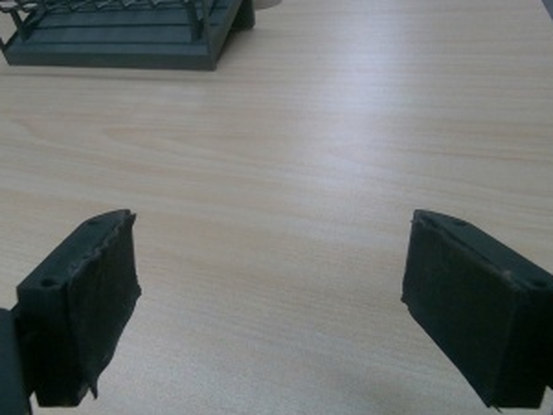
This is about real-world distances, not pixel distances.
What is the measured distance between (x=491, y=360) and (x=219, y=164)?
0.561 feet

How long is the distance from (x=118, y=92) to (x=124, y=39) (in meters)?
0.066

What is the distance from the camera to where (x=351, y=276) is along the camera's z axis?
0.535 ft

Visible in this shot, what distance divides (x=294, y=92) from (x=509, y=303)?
227 mm

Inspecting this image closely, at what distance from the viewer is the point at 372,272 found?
0.537ft

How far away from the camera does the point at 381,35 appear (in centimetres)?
33.2

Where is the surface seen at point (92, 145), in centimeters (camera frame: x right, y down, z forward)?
(-11.8, -4.0, 24.5)

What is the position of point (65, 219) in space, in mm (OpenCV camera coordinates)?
(-109, 6, 196)

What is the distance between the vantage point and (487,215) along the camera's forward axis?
183 mm

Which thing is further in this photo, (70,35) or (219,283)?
(70,35)

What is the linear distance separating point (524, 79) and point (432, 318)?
233mm

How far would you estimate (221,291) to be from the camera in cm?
16.0

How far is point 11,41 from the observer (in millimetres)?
360

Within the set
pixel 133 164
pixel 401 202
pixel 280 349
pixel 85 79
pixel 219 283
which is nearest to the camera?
pixel 280 349

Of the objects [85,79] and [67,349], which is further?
[85,79]

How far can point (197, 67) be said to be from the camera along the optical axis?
0.312 metres

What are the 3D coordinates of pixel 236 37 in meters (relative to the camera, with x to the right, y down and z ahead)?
(-0.037, -0.154, 0.359)

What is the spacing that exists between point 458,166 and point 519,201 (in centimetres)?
3.2

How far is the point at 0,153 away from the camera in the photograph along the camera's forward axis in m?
0.247

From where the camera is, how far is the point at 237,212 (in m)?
0.193

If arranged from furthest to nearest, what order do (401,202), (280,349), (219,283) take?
(401,202) → (219,283) → (280,349)

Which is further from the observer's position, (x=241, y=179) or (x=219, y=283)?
(x=241, y=179)

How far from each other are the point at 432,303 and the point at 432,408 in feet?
0.180
